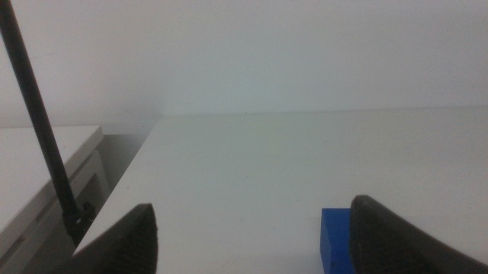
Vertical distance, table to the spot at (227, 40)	14 cm
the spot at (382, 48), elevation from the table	11 cm
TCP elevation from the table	17 cm
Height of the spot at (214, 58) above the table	11 cm
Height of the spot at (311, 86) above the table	5 cm
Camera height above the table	25 cm
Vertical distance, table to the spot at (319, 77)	7 cm
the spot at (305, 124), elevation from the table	0 cm
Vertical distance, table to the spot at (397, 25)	15 cm
